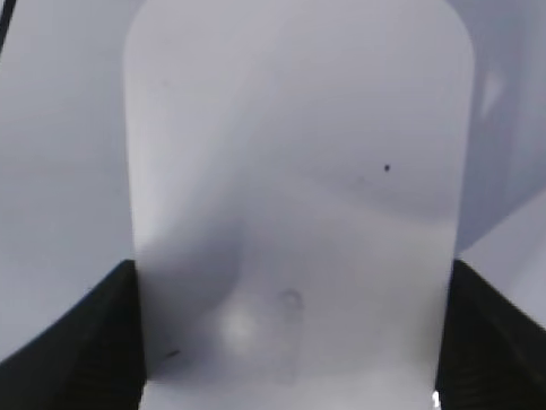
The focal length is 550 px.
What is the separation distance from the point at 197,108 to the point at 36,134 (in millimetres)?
63

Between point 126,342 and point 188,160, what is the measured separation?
3.4 cm

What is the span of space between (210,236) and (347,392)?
0.045 metres

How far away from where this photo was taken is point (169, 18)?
94mm

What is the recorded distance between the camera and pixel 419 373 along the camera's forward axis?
11.6 cm

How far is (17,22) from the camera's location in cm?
13.0

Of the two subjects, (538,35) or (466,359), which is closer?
(466,359)

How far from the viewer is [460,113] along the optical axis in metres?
0.096

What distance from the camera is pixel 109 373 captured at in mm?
94

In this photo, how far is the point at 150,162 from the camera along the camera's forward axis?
0.102m

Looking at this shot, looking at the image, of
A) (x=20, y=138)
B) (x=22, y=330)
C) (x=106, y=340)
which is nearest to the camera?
(x=106, y=340)

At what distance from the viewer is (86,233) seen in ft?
0.502

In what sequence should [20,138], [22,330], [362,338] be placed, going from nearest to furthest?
1. [362,338]
2. [20,138]
3. [22,330]

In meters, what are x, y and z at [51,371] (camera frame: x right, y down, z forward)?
(-0.031, 0.023, 0.080)

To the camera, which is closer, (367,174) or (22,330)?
(367,174)

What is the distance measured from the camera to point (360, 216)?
103mm

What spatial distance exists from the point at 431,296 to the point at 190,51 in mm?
64

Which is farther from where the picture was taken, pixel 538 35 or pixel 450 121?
pixel 538 35

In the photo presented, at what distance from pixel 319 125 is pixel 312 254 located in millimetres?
25

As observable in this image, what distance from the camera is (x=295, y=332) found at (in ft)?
0.371

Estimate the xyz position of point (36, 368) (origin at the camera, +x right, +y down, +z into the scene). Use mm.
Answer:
(-33, 23, 81)

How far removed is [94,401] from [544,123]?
11.0 cm

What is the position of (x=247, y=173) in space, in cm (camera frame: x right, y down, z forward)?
(-0.5, -0.6, 10.1)
